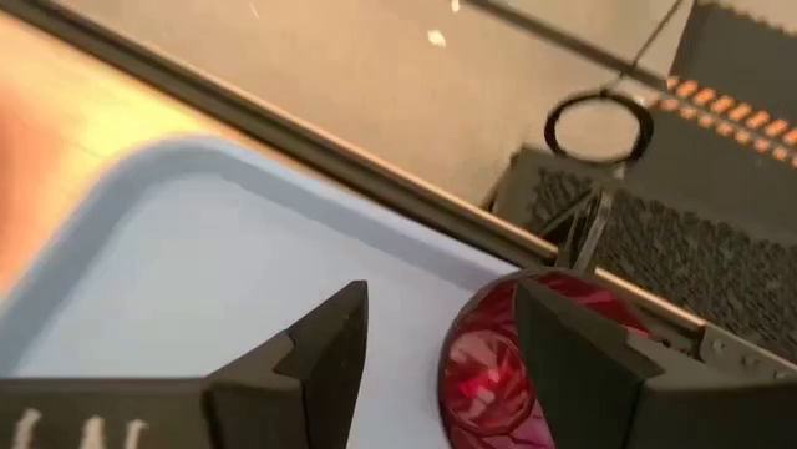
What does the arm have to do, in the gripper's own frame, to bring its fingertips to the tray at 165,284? 6.3 inches left, 2.6 inches down, 5.0 inches forward
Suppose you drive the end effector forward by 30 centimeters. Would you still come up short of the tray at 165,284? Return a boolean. false
